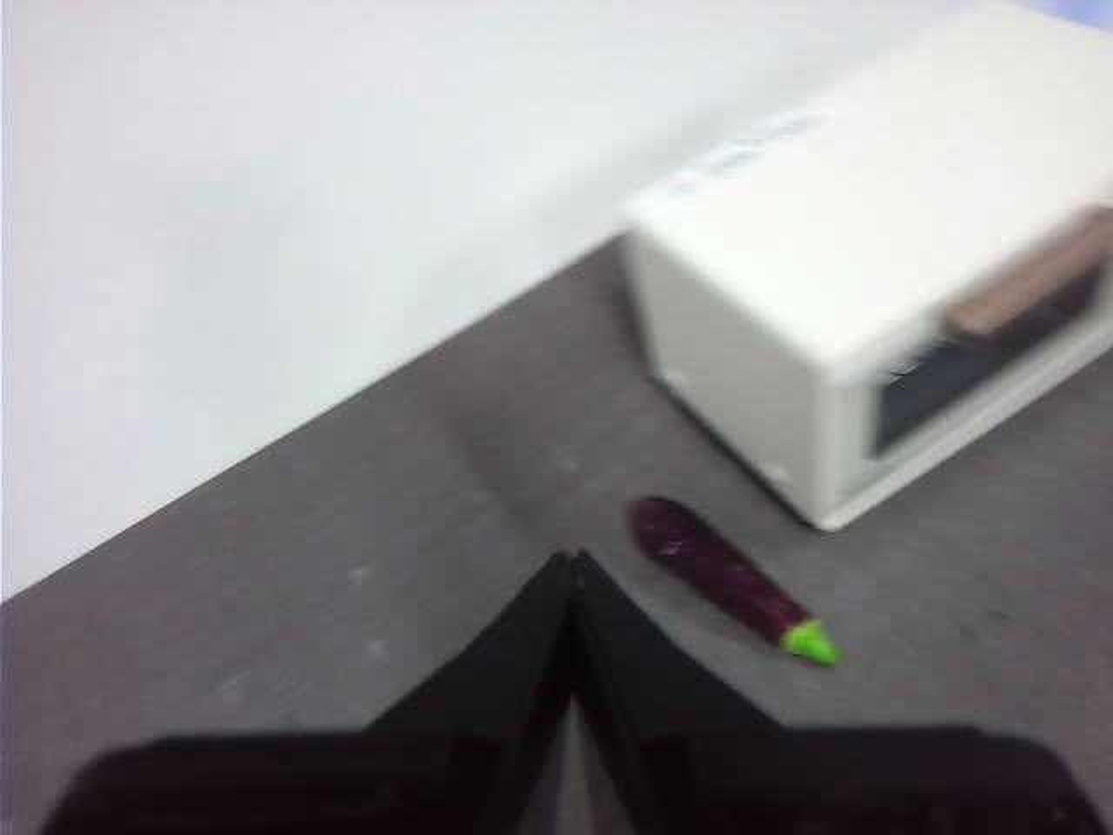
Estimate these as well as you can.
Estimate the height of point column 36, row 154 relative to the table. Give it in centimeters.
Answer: 32.3
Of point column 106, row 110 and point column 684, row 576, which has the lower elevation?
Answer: point column 684, row 576
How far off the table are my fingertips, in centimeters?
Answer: 41.6
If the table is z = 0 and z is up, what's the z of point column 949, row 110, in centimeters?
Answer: 20.8
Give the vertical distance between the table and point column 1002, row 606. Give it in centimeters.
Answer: 0.0
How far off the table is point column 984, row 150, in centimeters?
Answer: 20.7
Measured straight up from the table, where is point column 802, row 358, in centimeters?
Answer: 19.2
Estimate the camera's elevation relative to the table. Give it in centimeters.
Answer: 52.6
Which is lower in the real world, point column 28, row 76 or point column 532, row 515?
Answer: point column 532, row 515
